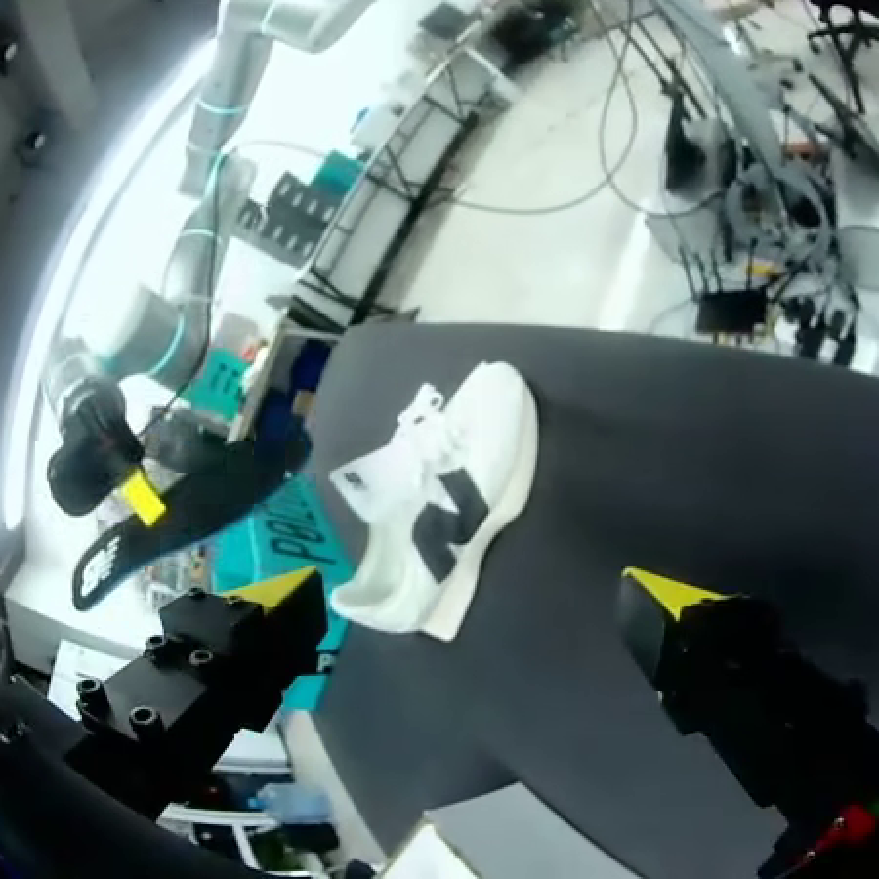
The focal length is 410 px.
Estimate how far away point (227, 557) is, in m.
0.786
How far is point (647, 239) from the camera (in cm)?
137.4
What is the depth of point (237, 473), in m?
0.268
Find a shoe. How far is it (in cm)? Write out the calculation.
Pixel: (448, 483)
Endpoints: (362, 457), (499, 530)
Size in pixels = √((499 − 362)² + (530 − 457)²) = 155 px
True size ≈ 14.3 cm
Distance = focal length × true size ÷ size in pixels = 410 × 14.3 ÷ 155 = 37.8 cm
